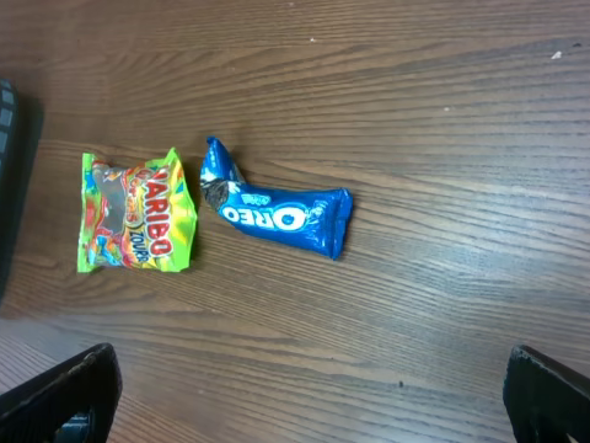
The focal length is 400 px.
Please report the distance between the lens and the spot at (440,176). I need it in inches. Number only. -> 13
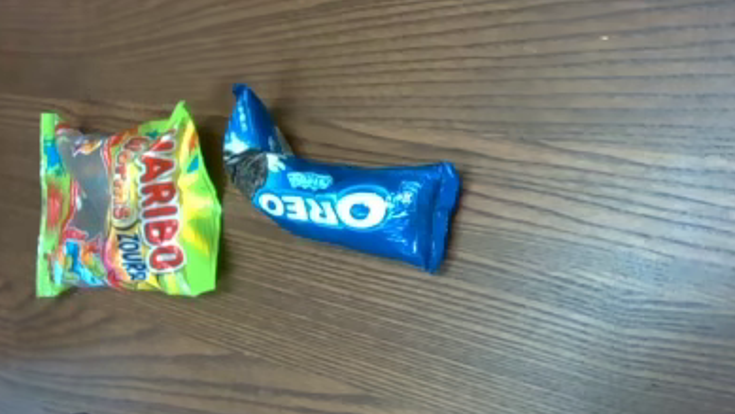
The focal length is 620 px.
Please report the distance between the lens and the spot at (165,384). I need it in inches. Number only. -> 17
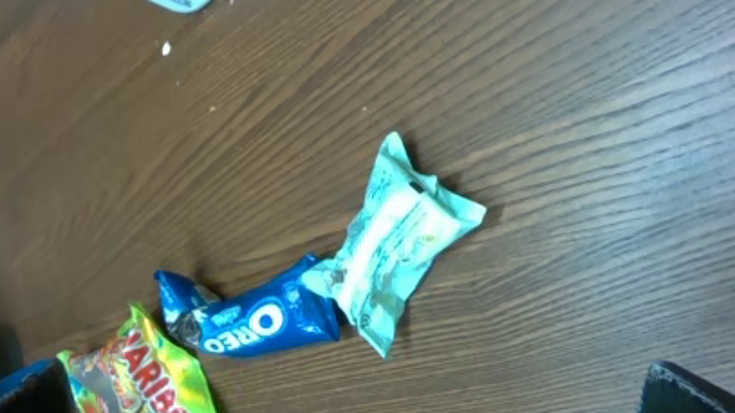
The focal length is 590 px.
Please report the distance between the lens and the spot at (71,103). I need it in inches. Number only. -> 24
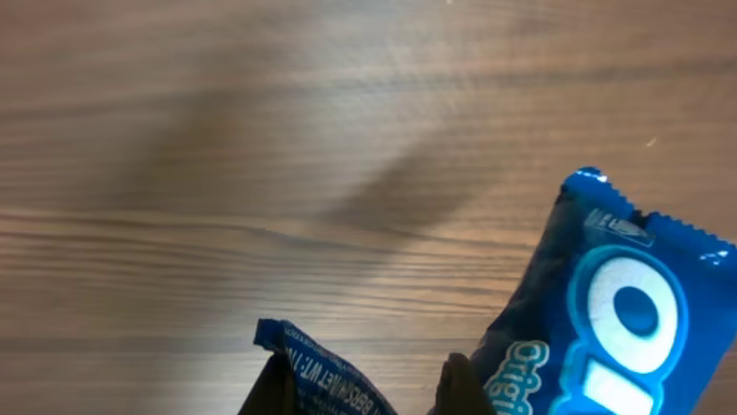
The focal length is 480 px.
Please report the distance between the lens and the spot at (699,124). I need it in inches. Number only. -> 12
